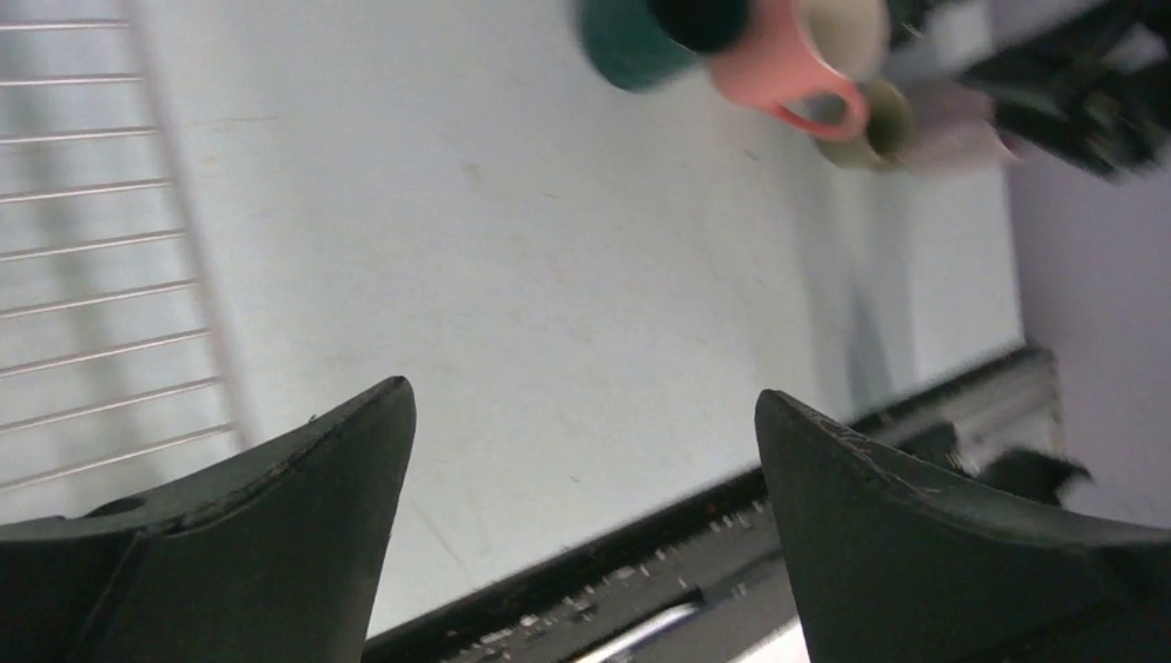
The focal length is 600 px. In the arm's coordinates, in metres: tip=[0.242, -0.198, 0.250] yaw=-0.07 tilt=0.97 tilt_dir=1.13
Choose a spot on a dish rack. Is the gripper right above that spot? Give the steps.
Dish rack: at (119, 390)
Where the gripper would land: (404, 363)
Error right in the picture ≈ -0.143 m
Error up in the picture ≈ -0.010 m
Picture right, in the arm's axes = (cos(yaw), sin(yaw)) = (cos(-0.07), sin(-0.07)) = (0.998, -0.070)
Picture up, in the arm's axes = (-sin(yaw), cos(yaw)) = (0.070, 0.998)
Move = error right × picture right + error up × picture up = -0.143 × (0.998, -0.070) + (-0.010) × (0.070, 0.998) = (-0.143, 0.000) m
New position = tip + move = (0.242, -0.198) + (-0.143, 0.000) = (0.099, -0.198) m
Distance to move = √((-0.143)² + 0.000²) = 0.143 m
Lined up (within 0.02 m)? 0.143 ≥ 0.02, so no
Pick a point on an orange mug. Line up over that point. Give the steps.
Orange mug: at (811, 47)
Where the gripper would land: (404, 363)
Error right in the picture ≈ 0.232 m
Error up in the picture ≈ 0.198 m
Picture right, in the arm's axes = (cos(yaw), sin(yaw)) = (cos(-0.07), sin(-0.07)) = (0.998, -0.070)
Picture up, in the arm's axes = (-sin(yaw), cos(yaw)) = (0.070, 0.998)
Move = error right × picture right + error up × picture up = 0.232 × (0.998, -0.070) + 0.198 × (0.070, 0.998) = (0.245, 0.181) m
New position = tip + move = (0.242, -0.198) + (0.245, 0.181) = (0.487, -0.017) m
Distance to move = √(0.245² + 0.181²) = 0.305 m
Lined up before the move (within 0.02 m)? 0.305 ≥ 0.02, so no
